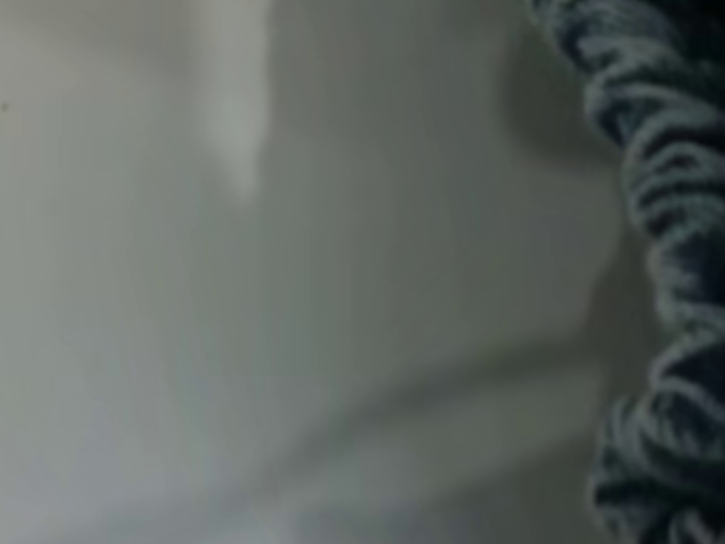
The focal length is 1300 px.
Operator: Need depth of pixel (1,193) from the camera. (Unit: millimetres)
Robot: 242
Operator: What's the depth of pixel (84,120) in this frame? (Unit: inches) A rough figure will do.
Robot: 10
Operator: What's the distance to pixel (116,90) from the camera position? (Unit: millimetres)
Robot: 246
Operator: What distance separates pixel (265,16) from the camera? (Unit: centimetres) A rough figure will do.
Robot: 24
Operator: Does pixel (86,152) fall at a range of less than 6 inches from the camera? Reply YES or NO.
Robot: NO
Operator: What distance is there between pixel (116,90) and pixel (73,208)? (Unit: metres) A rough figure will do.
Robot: 0.02
